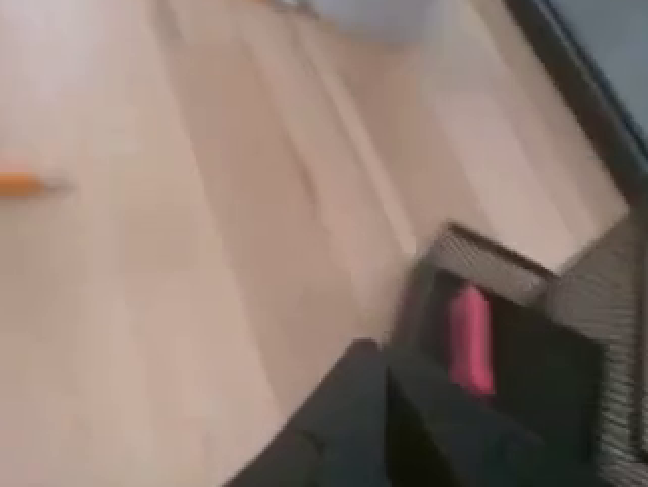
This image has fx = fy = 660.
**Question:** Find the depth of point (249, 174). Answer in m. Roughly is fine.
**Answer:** about 0.31 m

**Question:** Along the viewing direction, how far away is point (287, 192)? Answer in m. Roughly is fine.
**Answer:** about 0.31 m

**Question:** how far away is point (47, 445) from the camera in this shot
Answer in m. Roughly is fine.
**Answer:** about 0.23 m

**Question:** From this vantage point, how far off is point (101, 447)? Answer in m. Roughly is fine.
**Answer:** about 0.23 m

